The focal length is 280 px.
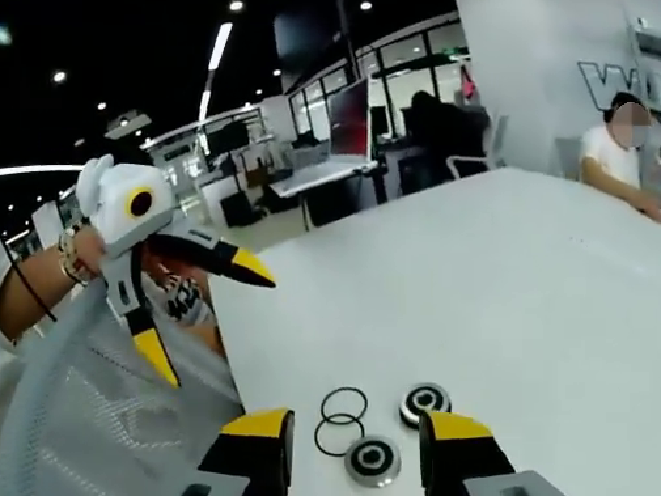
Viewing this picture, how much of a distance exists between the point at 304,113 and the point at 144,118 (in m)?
3.051

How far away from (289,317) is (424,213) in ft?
1.367

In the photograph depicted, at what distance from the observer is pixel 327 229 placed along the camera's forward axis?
65.2cm

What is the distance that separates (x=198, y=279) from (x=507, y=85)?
2537mm

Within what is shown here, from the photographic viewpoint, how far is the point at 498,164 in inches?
65.32

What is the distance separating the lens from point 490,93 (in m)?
1.832

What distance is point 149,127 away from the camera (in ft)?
13.167

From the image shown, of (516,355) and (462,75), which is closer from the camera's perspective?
(516,355)

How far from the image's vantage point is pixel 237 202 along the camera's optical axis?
361.2cm

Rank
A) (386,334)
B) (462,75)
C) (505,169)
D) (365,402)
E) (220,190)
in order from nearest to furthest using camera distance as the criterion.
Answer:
(365,402)
(386,334)
(505,169)
(462,75)
(220,190)

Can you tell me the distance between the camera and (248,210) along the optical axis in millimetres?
3683

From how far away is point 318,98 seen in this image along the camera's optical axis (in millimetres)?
4724

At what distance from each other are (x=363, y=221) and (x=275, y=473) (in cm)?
61.4

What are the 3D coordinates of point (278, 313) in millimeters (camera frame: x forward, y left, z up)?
(385, 76, -93)

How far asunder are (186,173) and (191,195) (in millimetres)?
430

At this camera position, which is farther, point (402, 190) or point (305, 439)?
point (402, 190)

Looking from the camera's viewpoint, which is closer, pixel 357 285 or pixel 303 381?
pixel 303 381

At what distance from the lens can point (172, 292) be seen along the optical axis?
1.990 ft

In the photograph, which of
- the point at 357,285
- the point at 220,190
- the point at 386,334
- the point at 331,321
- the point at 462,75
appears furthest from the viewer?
the point at 220,190

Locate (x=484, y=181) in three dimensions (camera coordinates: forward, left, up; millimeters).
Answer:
(825, -520, 241)

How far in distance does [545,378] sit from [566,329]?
0.085 metres

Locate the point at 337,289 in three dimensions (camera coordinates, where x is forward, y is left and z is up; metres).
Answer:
(0.407, -0.009, -0.062)

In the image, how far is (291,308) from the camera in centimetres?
39.1
